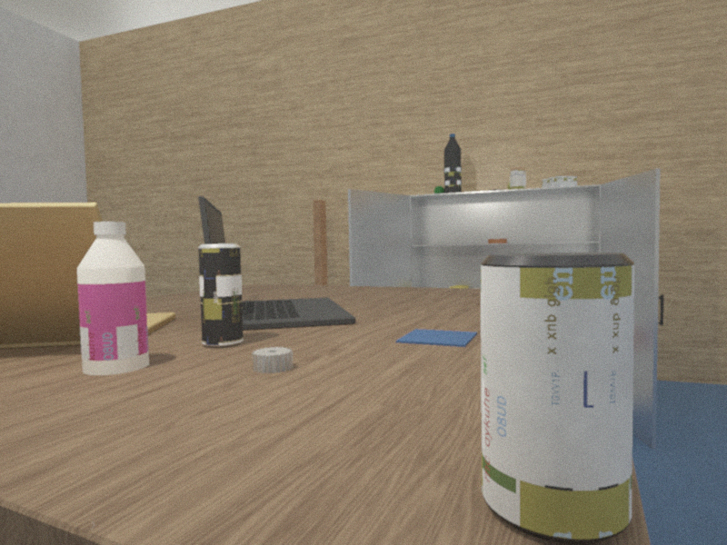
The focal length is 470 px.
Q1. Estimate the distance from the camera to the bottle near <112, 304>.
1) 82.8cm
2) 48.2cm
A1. 2) 48.2cm

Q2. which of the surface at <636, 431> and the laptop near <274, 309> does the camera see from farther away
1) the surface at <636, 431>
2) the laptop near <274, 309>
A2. 1) the surface at <636, 431>

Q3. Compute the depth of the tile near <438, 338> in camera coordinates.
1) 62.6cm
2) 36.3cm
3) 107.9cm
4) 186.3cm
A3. 1) 62.6cm

